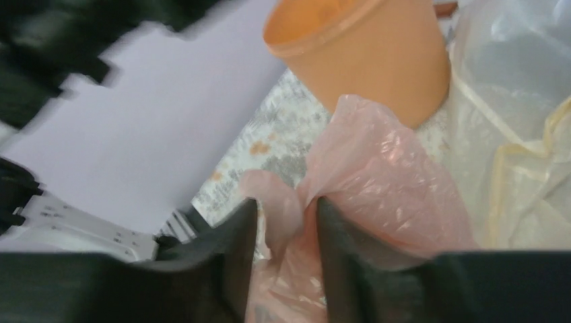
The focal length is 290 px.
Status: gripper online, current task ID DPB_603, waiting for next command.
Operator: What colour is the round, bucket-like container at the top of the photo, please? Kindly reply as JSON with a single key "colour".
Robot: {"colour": "orange"}
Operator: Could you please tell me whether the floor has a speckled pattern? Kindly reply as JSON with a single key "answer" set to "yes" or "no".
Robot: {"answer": "yes"}
Operator: Report the point-to-point distance between the bin at pixel (363, 46) and the spot at (175, 70). Measure in cm. Reply in plain English.
Robot: They're about 57.5 cm apart.
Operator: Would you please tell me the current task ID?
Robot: The current task ID is DPB_603.
Operator: Please tell me the depth of the spot at (116, 110) as seen from the camera. Measure in cm. Reply in plain English.
Robot: Approximately 71.2 cm.
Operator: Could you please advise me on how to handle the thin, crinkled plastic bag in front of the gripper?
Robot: Pinch a gathered part of the bag and lift it gently so the thin plastic doesn't tear.
Operator: Along the viewing direction, how far away is the spot at (487, 138), in cm? Reply in plain English.
Robot: 33.6 cm from the camera.
